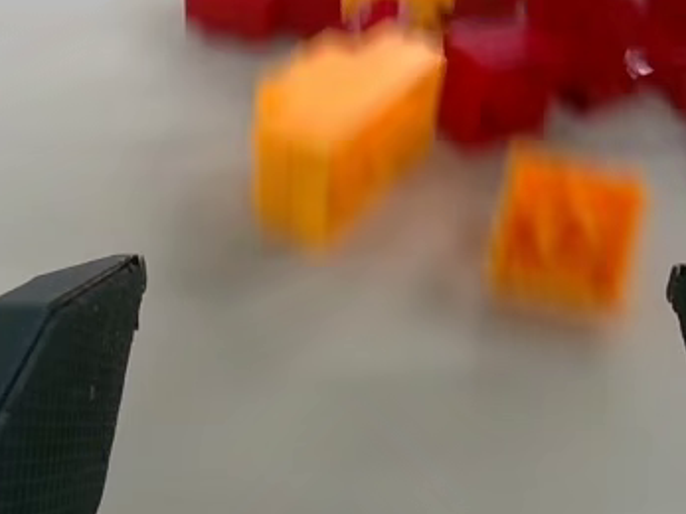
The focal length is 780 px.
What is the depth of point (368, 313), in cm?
16.9
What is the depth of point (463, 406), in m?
0.15
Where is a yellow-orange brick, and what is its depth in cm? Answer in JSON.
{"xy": [343, 125], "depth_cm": 17.0}
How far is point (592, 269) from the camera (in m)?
0.17
